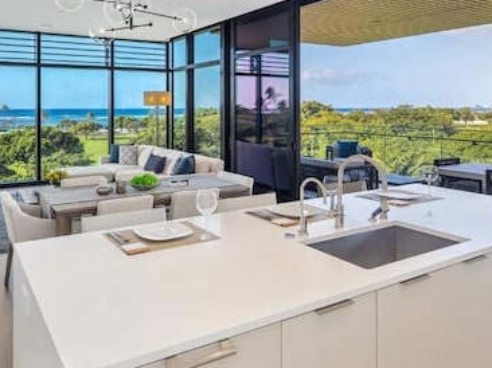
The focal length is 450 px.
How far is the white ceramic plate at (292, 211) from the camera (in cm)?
245.9
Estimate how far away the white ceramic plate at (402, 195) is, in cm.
280.9
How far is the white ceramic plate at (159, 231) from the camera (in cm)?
204.6
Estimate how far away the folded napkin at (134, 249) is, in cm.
183.4
